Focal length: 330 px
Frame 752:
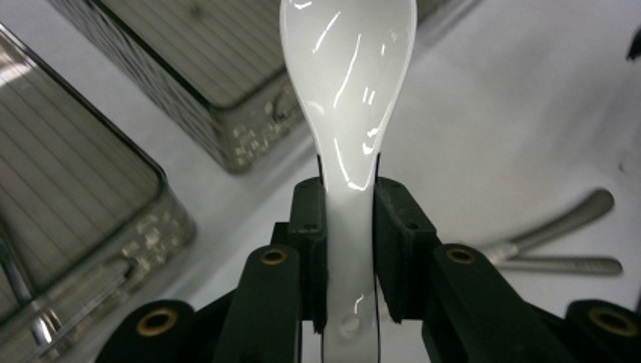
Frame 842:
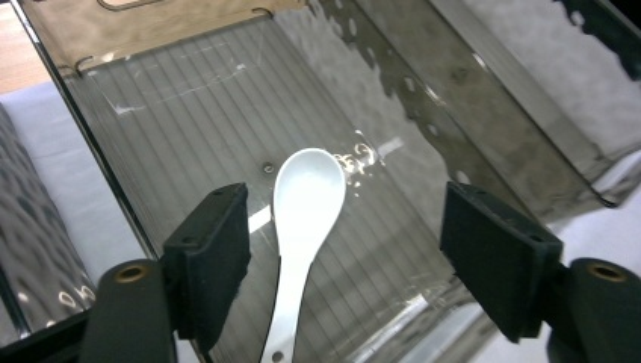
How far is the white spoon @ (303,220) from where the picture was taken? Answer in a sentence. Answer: Measured from the camera, the white spoon @ (303,220) is 19 cm away.
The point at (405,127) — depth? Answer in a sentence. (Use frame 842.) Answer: As far as I can tell, the point at (405,127) is 25 cm from the camera.
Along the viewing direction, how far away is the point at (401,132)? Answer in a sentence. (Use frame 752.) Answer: From the lens, the point at (401,132) is about 24 cm away.
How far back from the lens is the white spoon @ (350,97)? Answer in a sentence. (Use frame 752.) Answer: The z-distance from the camera to the white spoon @ (350,97) is 8 cm.
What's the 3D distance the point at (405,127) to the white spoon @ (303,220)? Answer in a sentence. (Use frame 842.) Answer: The actual distance between the point at (405,127) and the white spoon @ (303,220) is close to 11 cm.
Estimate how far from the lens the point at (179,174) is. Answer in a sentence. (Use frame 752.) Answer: Relative to the camera, the point at (179,174) sits at a depth of 21 cm.
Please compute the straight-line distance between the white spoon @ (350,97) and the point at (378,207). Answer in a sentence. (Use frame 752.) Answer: The straight-line distance between the white spoon @ (350,97) and the point at (378,207) is 3 cm.
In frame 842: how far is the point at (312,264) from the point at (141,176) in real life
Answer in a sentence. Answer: The actual distance between the point at (141,176) and the point at (312,264) is close to 12 cm.
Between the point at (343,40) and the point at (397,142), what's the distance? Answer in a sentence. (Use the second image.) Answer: The distance separating the point at (343,40) and the point at (397,142) is roughly 9 cm.
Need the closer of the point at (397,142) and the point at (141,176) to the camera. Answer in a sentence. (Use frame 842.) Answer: In the comparison between the point at (397,142) and the point at (141,176), the closer to the camera is the point at (141,176).
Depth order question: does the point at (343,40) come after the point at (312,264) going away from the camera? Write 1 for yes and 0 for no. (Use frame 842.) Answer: 1
